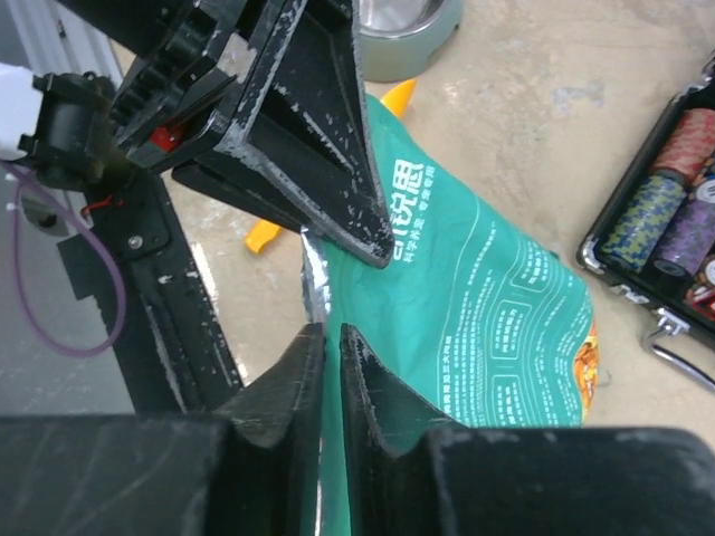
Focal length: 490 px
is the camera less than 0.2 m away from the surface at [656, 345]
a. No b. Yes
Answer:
a
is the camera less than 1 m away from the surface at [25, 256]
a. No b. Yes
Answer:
b
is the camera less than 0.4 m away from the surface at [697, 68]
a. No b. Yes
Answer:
a
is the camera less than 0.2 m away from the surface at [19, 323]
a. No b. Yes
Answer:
a
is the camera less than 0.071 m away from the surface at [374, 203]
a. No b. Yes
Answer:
a
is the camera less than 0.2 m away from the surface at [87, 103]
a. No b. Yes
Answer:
a
